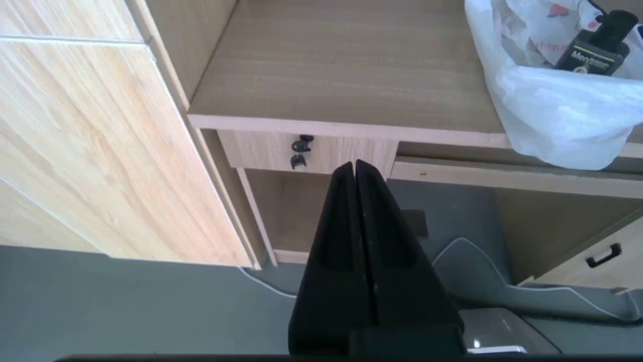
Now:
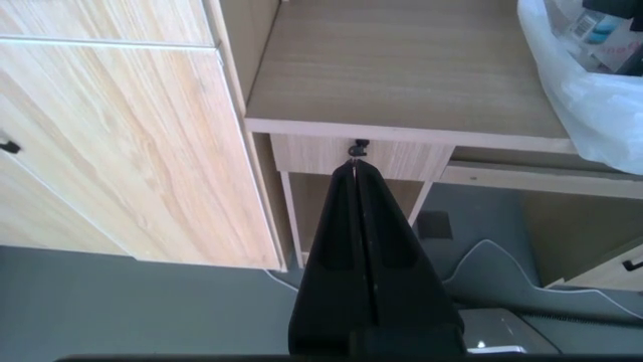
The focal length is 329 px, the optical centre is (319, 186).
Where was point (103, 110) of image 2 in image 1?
[49, 105]
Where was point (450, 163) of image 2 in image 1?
[398, 159]
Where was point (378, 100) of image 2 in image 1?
[321, 95]
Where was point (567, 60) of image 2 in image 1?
[499, 56]
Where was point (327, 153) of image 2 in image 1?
[275, 149]
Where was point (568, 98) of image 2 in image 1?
[502, 92]
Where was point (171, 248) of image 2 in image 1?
[141, 245]
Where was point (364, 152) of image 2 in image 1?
[308, 147]
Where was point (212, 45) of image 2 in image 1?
[142, 41]
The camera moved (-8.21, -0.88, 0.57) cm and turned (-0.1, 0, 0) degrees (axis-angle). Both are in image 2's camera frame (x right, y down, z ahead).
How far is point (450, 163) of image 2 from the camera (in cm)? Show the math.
In image 1: (398, 159)
Lens distortion: small
With the camera's turn undone = (398, 159) rotated by (0.1, 0, 0) degrees = (398, 158)
Parallax in x = 398 − 450 = -52 px
Pixels from centre = 398 − 319 = 79 px
Depth = (focal length × move right − pixels from centre × move ahead) ÷ parallax = (329 × (-8.21) − 79 × 0.57) ÷ (-52) = (-2701.09 − 45.03) ÷ (-52) = -2746.12 ÷ (-52) = 52.8 cm
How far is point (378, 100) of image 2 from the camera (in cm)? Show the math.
In image 1: (321, 95)
Lens distortion: small
With the camera's turn undone = (321, 95) rotated by (0.1, 0, 0) degrees = (321, 94)
Parallax in x = 321 − 378 = -57 px
Pixels from centre = 321 − 319 = 2 px
Depth = (focal length × move right − pixels from centre × move ahead) ÷ parallax = (329 × (-8.21) − 2 × 0.57) ÷ (-57) = (-2701.09 − 1.14) ÷ (-57) = -2702.23 ÷ (-57) = 47.4 cm
